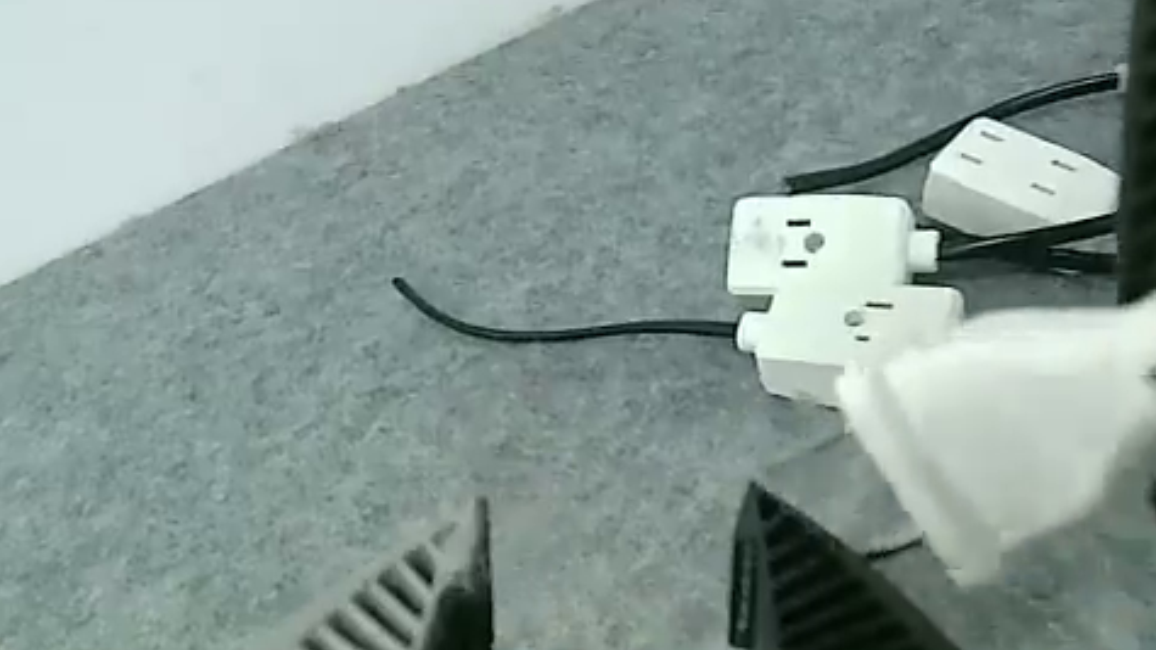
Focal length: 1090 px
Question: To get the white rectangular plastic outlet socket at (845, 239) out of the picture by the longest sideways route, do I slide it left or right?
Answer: left

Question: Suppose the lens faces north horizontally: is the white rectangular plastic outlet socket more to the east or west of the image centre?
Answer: east

